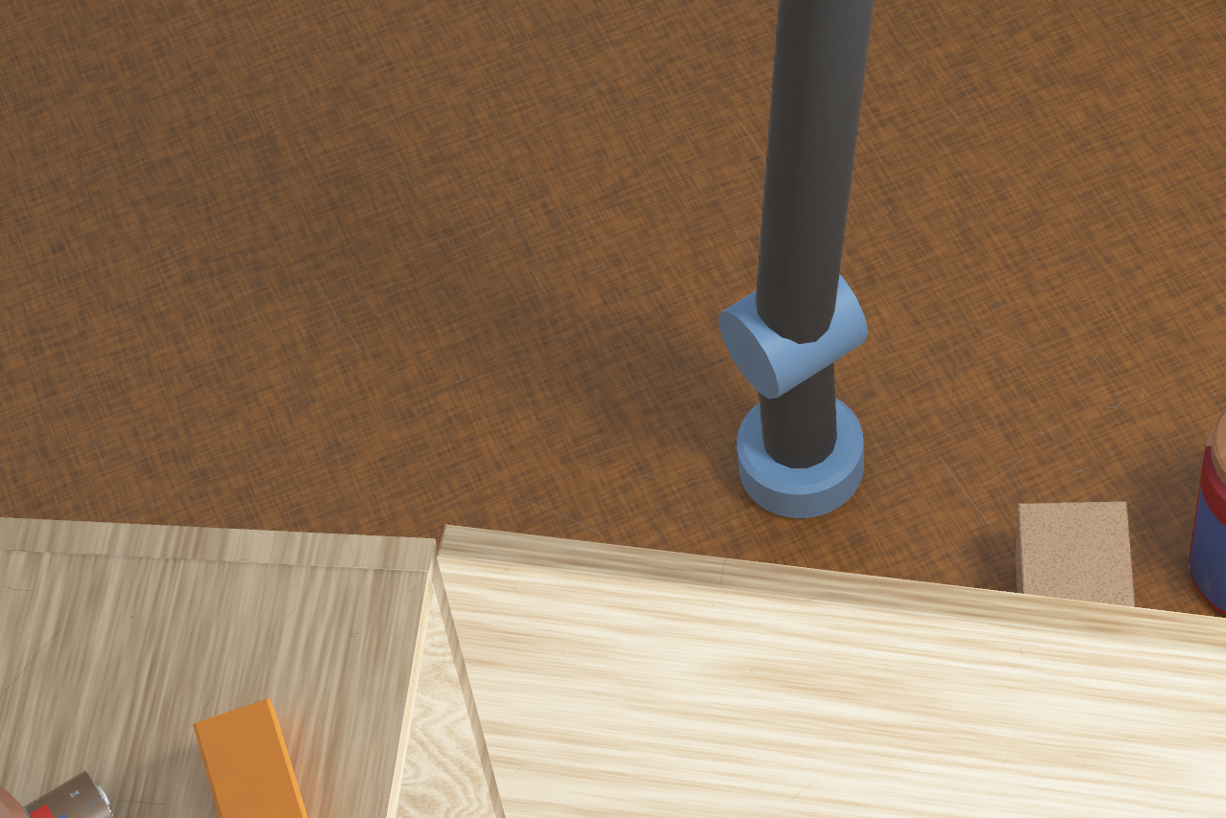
(1) Check which of pixel [314, 235] and pixel [73, 686] is farther from the camera.
Solution: Pixel [314, 235].
(2) Depth to pixel [588, 788], please.
Solution: Approx. 1.17 meters.
(3) Report the depth value at pixel [468, 522].
Solution: Approx. 1.81 meters.
(4) For the log: distance between pixel [588, 788] and pixel [1189, 472]?
Solution: Approx. 0.72 meters.
(5) Pixel [314, 235] to pixel [624, 615], how far?
Solution: Approx. 0.94 meters.
(6) How much is the distance from pixel [1165, 434] to pixel [73, 686]?
Solution: Approx. 0.95 meters.
(7) Quick one: depth of pixel [1165, 434]?
Solution: Approx. 1.80 meters.
(8) Say whether pixel [624, 615] is located less than 0.6 meters from the camera that shot this. Answer yes or no.
Solution: No.
